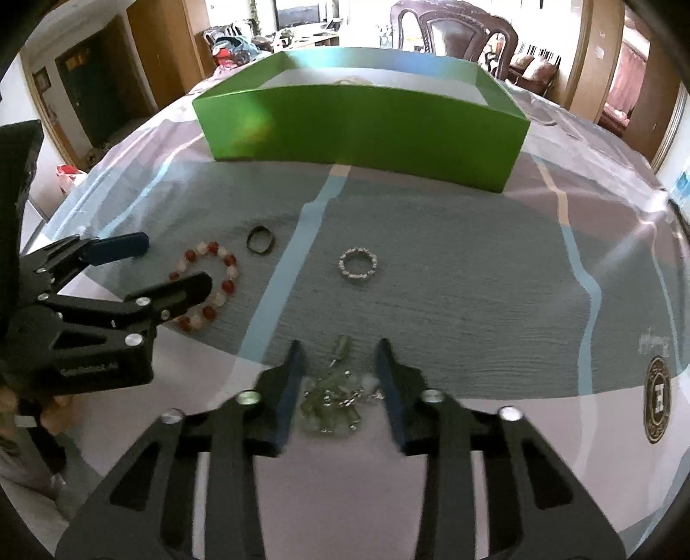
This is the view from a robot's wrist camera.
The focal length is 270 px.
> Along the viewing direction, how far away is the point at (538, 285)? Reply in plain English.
From where the picture was taken, the point at (538, 285) is about 14.2 cm away.
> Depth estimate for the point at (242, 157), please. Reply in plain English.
The camera sees the point at (242, 157) at a depth of 22.2 cm.
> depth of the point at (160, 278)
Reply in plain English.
From the lens, the point at (160, 278) is about 15.9 cm away.
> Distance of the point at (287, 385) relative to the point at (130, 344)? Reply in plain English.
The distance separating the point at (130, 344) and the point at (287, 385) is roughly 6.0 cm.
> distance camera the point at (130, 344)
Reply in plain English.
The distance from the camera to the point at (130, 344) is 7.0 cm.
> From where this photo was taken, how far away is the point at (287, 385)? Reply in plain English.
Relative to the camera, the point at (287, 385) sits at a depth of 8.5 cm.
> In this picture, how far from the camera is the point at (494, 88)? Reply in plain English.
Relative to the camera, the point at (494, 88) sits at a depth of 18.6 cm.
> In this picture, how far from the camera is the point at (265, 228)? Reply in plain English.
Looking through the camera, the point at (265, 228) is about 17.5 cm away.
